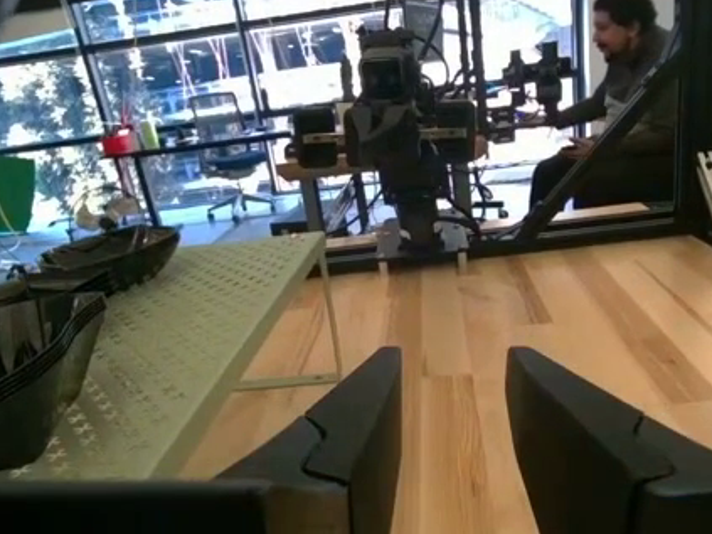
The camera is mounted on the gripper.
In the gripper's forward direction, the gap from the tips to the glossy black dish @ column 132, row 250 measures 25.1 centimeters.
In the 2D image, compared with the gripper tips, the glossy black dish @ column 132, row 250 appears higher.
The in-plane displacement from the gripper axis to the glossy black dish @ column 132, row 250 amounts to 19.5 centimeters left and 5.0 centimeters down.
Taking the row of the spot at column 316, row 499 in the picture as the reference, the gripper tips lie above it.
